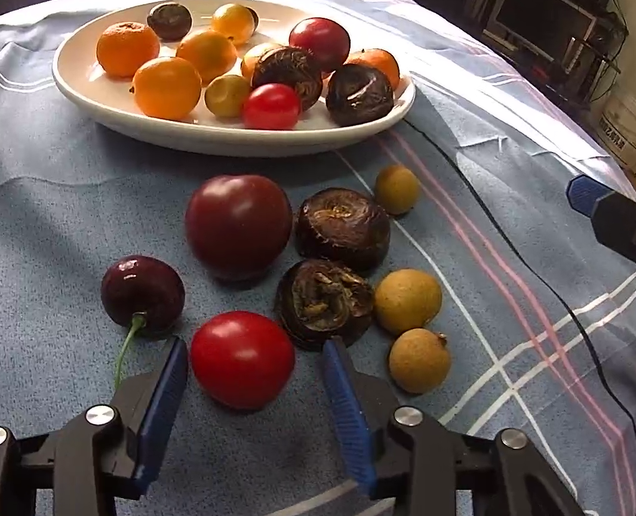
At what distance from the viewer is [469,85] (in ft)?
1.228

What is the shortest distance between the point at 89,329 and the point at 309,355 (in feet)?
0.271

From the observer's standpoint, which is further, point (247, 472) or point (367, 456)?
point (247, 472)

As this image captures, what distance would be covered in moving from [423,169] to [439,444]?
192 millimetres

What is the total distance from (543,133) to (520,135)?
5.9cm

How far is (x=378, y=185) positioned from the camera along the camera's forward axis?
0.186 meters

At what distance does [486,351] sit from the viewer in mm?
153

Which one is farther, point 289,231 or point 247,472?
point 289,231

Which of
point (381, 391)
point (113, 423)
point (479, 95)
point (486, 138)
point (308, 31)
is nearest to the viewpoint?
point (113, 423)

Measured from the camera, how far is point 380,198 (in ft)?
0.617

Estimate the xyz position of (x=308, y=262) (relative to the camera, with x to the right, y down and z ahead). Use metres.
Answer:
(-0.004, 0.002, 0.139)

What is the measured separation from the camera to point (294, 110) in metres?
0.185

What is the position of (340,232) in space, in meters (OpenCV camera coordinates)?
(0.009, -0.010, 0.146)

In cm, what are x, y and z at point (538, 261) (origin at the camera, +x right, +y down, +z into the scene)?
(13.9, 0.2, 20.1)

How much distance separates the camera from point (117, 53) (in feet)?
0.618

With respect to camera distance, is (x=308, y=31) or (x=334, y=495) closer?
(x=334, y=495)

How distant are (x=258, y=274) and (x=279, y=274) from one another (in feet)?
0.057

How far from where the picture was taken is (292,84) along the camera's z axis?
19.1 cm

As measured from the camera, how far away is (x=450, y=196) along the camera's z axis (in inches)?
8.73

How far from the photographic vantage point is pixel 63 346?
0.106 meters

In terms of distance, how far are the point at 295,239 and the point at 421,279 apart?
0.185ft

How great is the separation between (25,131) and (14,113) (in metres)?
0.030

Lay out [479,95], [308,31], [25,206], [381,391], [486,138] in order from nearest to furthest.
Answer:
[381,391] < [25,206] < [308,31] < [486,138] < [479,95]
